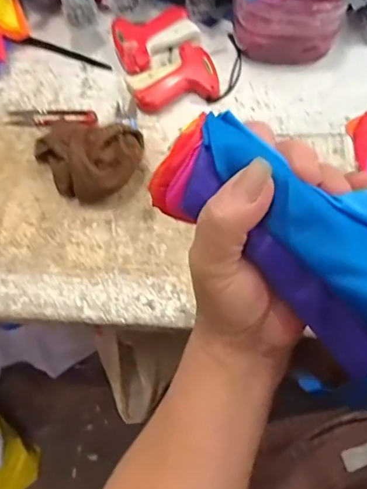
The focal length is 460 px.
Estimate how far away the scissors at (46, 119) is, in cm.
61.6
